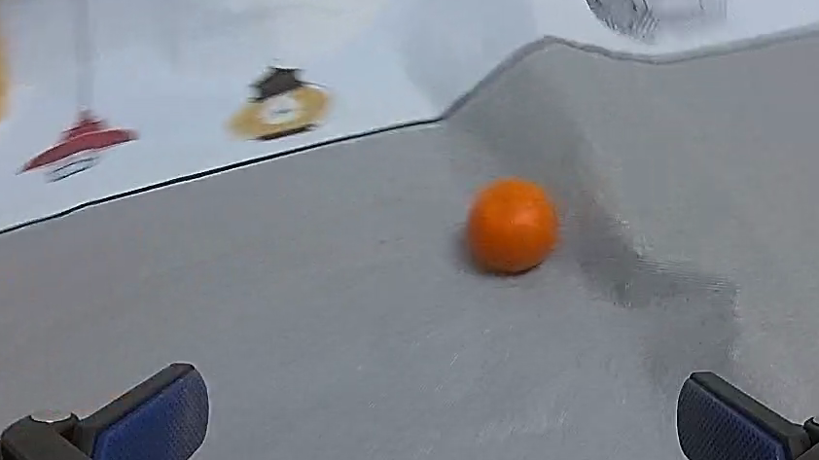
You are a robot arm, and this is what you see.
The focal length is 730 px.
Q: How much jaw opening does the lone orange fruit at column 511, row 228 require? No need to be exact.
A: 4 cm
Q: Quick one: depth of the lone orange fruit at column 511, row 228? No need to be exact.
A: 30 cm
